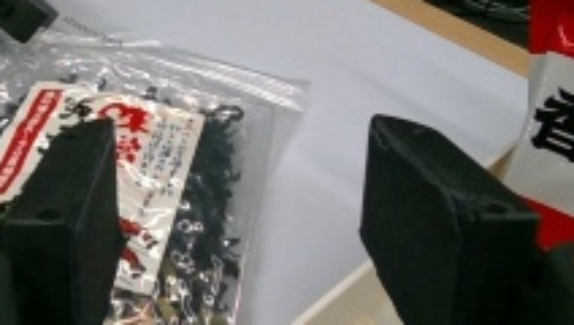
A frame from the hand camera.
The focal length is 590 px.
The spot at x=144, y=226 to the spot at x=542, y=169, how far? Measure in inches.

Approximately 6.6 inches.

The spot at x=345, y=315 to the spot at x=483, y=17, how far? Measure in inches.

Approximately 73.4 inches.

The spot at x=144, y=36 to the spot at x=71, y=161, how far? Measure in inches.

Approximately 13.5 inches.

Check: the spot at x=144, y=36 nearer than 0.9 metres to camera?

yes

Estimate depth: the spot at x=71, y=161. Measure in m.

Maybe 0.081 metres.

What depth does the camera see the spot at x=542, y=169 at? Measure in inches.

10.1 inches or so.

